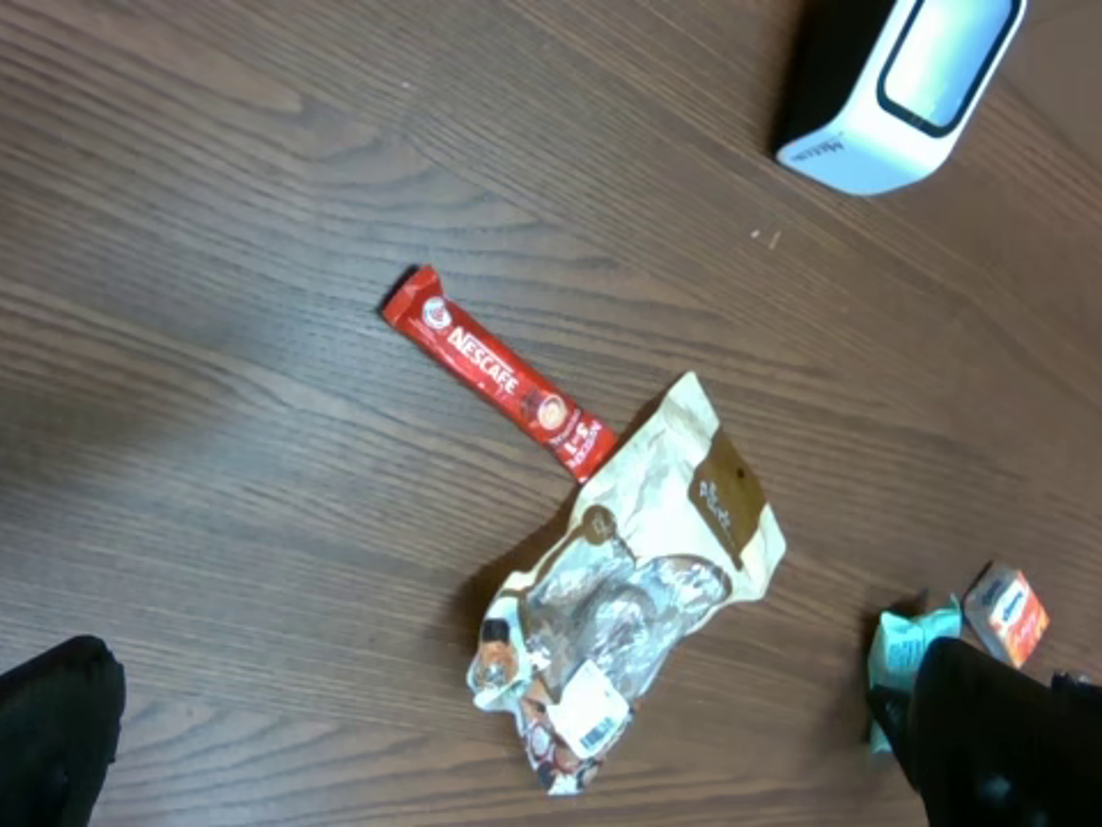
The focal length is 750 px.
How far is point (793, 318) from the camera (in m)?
0.485
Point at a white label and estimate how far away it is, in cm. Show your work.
Location: (591, 713)
Edge pixels: (563, 737), (613, 687)
Apparent size = √((613 - 563)² + (737 - 687)²) = 71 px
Actual size ≈ 3.9 cm
Depth = focal length × actual size / apparent size = 750 × 3.9 / 71 = 41.2 cm
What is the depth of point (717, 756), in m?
0.509
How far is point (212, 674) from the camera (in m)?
0.353
